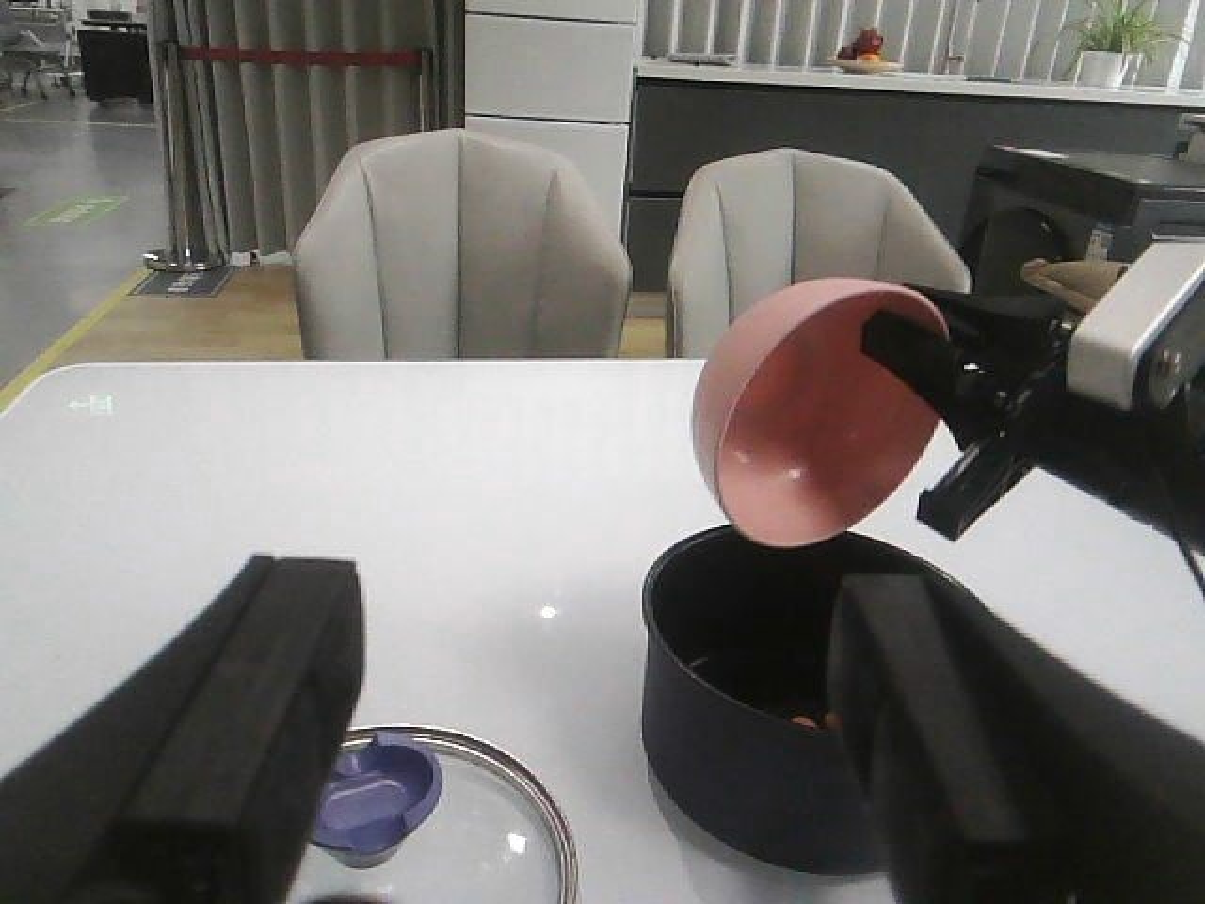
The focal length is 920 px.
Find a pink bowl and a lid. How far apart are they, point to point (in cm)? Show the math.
Pink bowl: pixel (810, 432), depth ~ 45.9 cm
Lid: pixel (492, 839), depth ~ 41.9 cm
Offset in the image plane ~ 23.8 cm
Depth offset = 45.9 - 41.9 = 4.0 cm
Total distance = sqrt(offset in the image plane**2 + depth offset**2) = sqrt(23.8**2 + 4.0**2) = 24.1 cm
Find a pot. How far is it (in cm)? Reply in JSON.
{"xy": [739, 611], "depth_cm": 53.1}
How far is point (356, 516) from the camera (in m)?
0.672
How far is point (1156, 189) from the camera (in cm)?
190.9
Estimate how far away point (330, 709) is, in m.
0.095
